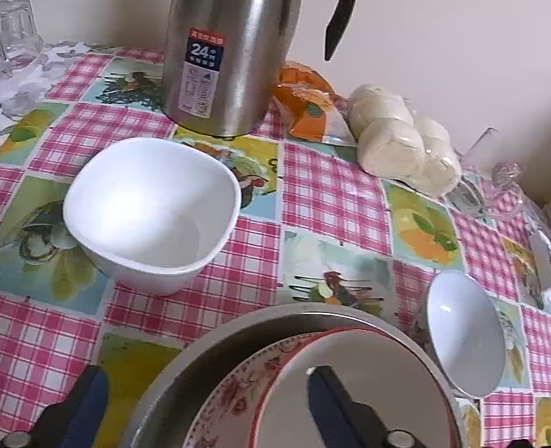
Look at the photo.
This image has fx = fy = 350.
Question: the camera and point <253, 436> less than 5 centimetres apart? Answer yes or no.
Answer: No

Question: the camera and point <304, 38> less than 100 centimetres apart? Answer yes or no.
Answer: Yes

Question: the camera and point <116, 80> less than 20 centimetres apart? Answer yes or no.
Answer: No

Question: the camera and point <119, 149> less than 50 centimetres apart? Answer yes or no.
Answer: Yes

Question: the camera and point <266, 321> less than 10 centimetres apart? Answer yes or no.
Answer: No

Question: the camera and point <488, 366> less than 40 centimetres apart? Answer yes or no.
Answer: Yes

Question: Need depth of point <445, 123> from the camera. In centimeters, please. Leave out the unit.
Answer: 57.3

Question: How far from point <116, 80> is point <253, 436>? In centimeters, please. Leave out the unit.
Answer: 42.9

